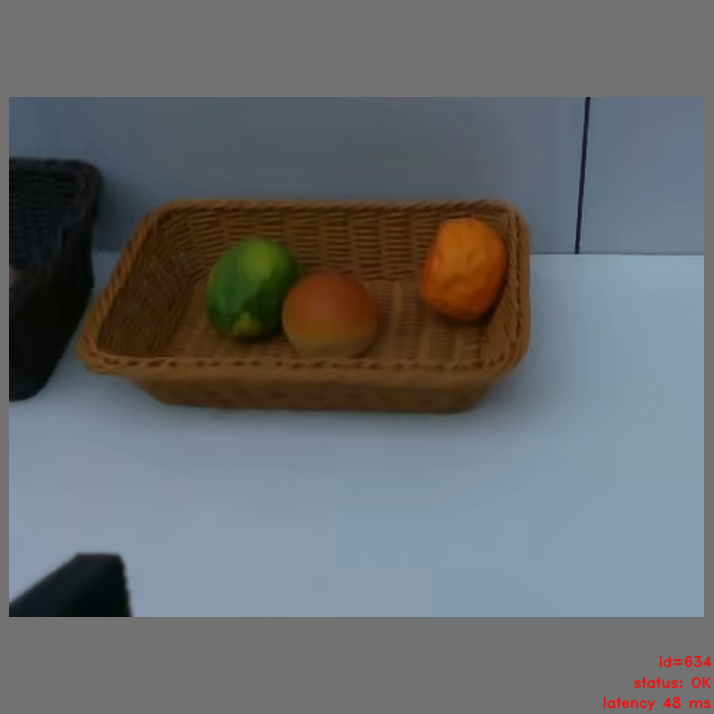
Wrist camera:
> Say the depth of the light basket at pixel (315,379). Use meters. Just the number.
0.550
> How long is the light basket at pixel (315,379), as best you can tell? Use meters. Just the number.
0.294
